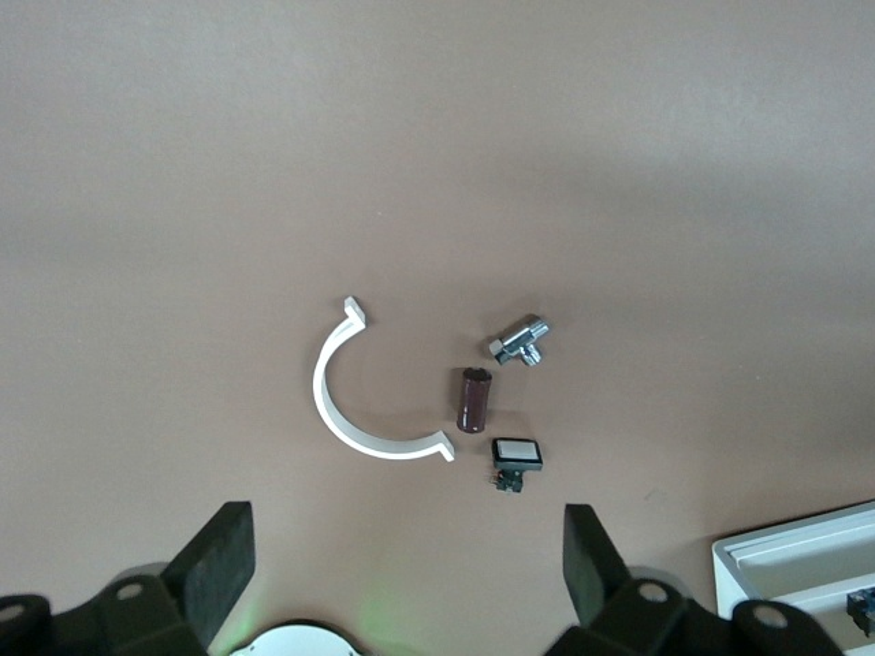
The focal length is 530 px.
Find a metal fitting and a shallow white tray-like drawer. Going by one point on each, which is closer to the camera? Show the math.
Metal fitting: pixel (514, 345), depth ≈ 50.8 cm
Shallow white tray-like drawer: pixel (803, 563), depth ≈ 62.7 cm
Comparison: 50.8 < 62.7
Closer to the camera: metal fitting
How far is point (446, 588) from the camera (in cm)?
65.4
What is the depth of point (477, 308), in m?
0.51
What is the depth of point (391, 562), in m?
0.63
